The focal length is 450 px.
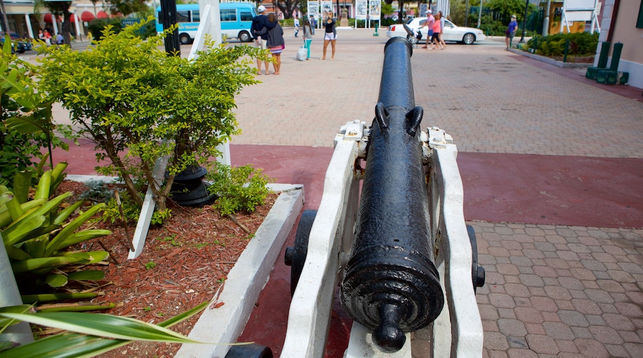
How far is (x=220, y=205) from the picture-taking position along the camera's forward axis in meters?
3.95

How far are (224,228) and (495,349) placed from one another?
7.28 ft

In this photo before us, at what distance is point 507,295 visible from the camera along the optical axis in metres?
3.35

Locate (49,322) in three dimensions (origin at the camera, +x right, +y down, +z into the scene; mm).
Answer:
(-637, 336, 1063)

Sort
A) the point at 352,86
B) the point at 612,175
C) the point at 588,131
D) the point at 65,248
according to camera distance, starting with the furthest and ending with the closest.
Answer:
the point at 352,86
the point at 588,131
the point at 612,175
the point at 65,248

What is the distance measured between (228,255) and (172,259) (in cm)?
40

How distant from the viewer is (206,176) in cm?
428

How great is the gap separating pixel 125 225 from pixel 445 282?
206 cm

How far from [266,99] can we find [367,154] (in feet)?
27.8

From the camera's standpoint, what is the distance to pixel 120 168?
335 centimetres

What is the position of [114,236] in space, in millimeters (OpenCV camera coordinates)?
(-1614, 445, 3539)

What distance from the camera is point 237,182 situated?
159 inches

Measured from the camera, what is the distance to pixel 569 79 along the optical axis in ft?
44.4

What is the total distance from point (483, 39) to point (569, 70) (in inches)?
475

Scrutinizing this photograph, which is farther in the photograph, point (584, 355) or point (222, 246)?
point (222, 246)

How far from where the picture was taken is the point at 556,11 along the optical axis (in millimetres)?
29609

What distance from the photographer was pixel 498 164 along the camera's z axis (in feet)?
20.1

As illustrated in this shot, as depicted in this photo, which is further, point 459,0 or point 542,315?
point 459,0

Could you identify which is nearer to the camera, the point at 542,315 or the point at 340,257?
the point at 340,257

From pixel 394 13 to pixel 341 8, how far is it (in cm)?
1410

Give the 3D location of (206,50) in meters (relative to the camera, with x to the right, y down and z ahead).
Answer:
(-0.98, -1.09, 3.88)

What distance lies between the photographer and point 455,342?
165 cm

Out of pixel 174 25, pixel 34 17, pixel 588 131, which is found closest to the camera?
pixel 174 25
